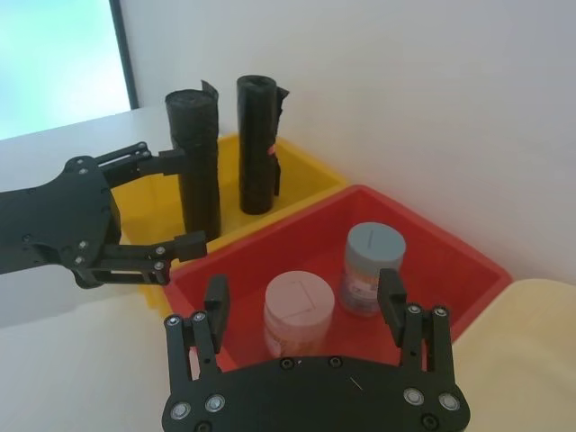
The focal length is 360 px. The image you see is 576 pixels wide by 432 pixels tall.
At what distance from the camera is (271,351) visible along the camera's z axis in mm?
270

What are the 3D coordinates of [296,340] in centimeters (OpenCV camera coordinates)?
(0.5, 8.6, 24.4)

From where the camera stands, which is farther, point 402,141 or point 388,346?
point 402,141

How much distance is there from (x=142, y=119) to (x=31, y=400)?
48.7cm

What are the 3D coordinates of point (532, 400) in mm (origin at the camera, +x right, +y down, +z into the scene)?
(197, 150, 284)

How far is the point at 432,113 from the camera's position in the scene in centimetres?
34.3

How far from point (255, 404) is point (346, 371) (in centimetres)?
3.0

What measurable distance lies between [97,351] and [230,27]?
45.7cm

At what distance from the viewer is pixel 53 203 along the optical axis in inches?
7.84

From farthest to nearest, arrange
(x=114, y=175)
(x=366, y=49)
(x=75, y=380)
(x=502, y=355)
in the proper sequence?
(x=366, y=49)
(x=502, y=355)
(x=75, y=380)
(x=114, y=175)

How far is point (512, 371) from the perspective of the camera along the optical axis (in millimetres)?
302

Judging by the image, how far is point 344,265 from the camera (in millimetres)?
314

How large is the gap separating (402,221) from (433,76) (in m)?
0.141

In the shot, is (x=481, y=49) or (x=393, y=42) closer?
(x=481, y=49)

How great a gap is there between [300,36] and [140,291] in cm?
34.4

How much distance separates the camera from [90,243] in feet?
0.625

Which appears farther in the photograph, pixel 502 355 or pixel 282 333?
pixel 502 355

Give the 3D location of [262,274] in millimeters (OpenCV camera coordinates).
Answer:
(-26, 57, 343)

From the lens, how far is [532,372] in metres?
0.301

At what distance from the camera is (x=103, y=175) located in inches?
9.22

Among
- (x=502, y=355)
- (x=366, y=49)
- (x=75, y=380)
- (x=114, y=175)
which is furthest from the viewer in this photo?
(x=366, y=49)

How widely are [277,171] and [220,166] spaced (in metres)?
0.082

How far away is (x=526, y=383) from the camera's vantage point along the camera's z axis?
0.294 meters
